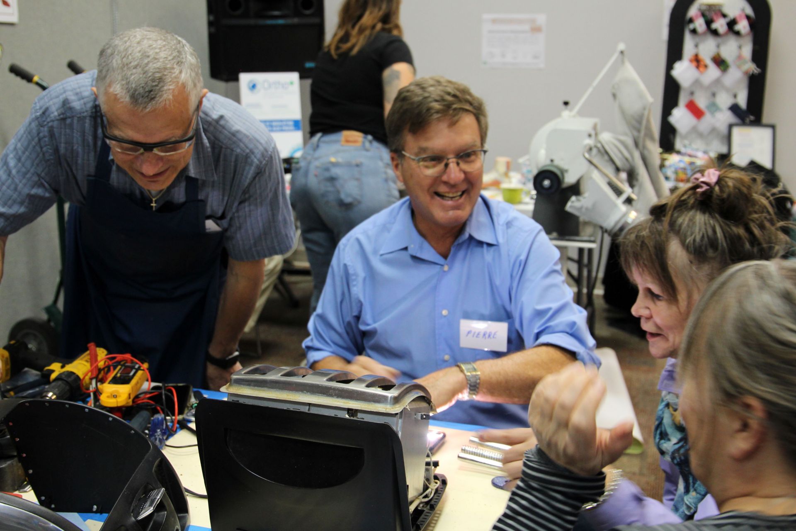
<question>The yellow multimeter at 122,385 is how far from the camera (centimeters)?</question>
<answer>164.3 cm</answer>
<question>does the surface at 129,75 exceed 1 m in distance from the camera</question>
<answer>Yes</answer>
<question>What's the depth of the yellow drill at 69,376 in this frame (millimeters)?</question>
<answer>1658 mm</answer>
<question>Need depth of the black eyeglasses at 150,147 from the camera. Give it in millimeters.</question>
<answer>1687 mm</answer>
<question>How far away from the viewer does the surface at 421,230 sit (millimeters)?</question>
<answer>1981 mm</answer>
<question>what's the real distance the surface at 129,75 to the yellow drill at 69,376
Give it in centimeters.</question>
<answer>51.3 cm</answer>
